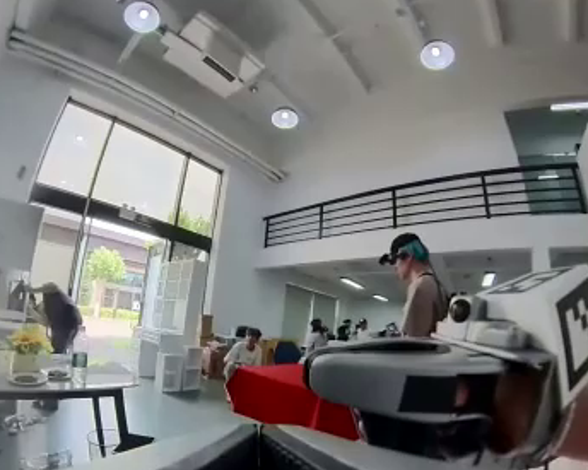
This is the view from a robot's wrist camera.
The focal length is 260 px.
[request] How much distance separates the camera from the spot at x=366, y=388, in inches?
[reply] 4.5 in
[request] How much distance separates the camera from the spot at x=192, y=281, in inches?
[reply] 142.5 in
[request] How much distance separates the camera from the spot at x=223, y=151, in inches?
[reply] 231.6 in
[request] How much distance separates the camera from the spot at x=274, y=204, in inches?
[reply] 259.1 in
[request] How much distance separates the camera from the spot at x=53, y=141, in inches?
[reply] 130.8 in
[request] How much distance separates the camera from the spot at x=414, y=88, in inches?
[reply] 203.6 in
